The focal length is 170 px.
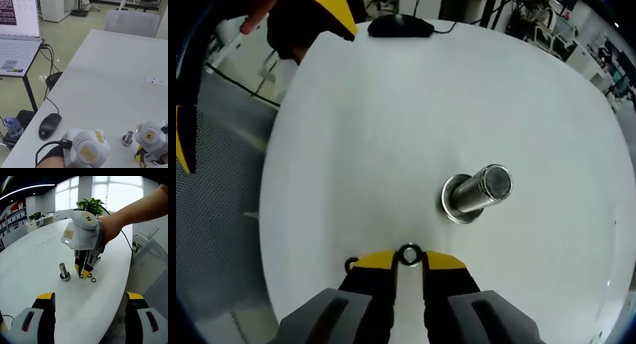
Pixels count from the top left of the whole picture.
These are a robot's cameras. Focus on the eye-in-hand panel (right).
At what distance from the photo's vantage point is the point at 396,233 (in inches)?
4.96

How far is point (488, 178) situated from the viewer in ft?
0.232

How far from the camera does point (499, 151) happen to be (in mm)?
149

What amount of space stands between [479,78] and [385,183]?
0.182 metres

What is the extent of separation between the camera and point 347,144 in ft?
0.492

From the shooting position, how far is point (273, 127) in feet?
0.531

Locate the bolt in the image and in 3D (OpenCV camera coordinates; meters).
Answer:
(477,193), at (0.036, 0.011, 0.079)

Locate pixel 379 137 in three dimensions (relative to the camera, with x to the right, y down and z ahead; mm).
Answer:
(-25, -32, 152)

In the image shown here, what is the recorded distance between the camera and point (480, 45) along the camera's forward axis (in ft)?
0.712

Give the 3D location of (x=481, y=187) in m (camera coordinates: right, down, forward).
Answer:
(0.036, 0.007, 0.074)

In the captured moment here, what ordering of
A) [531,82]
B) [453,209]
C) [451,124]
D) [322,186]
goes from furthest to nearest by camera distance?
[531,82] → [451,124] → [322,186] → [453,209]

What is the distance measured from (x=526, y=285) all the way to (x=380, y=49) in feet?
1.145

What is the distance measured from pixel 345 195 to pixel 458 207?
9.1cm

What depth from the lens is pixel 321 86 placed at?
178 millimetres

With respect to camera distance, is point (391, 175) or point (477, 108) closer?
point (391, 175)

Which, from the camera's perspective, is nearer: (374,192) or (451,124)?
(374,192)

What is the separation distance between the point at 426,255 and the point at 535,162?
0.510 ft

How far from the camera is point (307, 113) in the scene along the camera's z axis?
0.164 meters

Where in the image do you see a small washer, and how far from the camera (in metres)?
(409, 256), 0.119 metres
